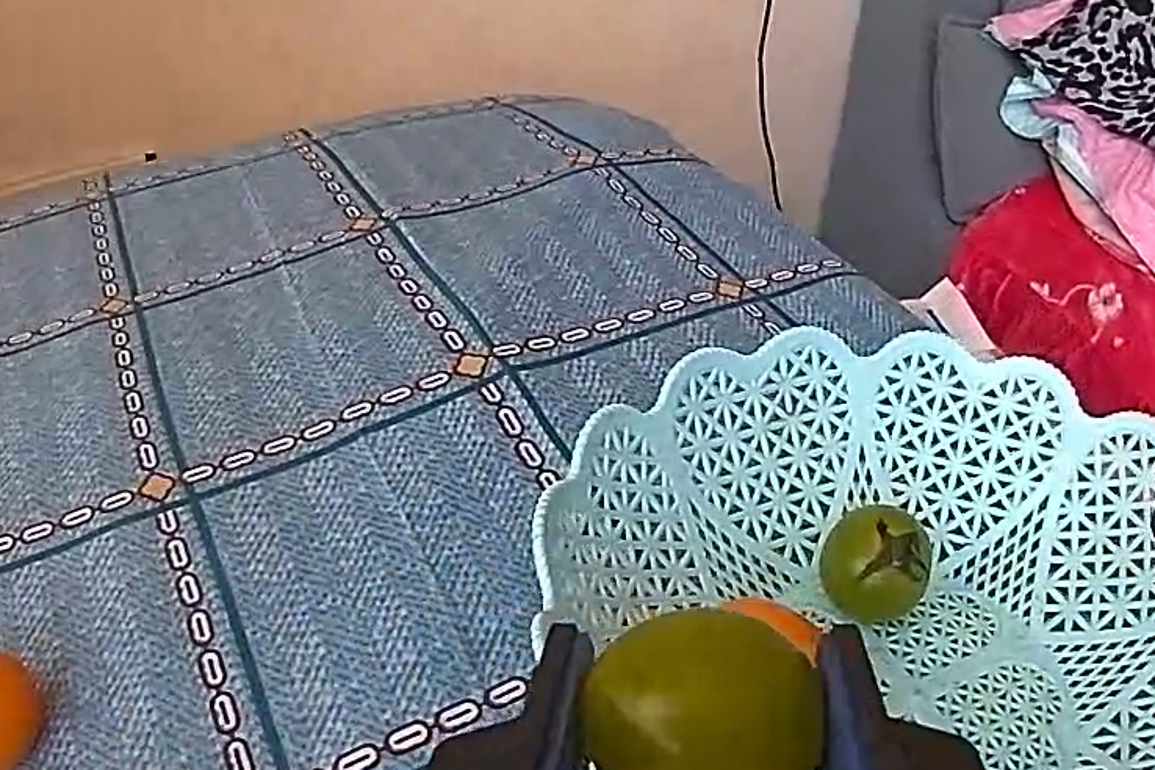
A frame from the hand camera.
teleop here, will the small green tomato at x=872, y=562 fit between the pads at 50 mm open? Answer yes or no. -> yes
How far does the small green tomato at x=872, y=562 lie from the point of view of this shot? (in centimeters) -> The camera is 26.1 cm from the small green tomato at x=872, y=562.
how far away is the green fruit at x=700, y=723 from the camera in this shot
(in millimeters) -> Somewhere near 102 mm.
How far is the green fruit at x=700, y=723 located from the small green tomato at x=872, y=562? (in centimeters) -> They're about 16.6 cm apart.
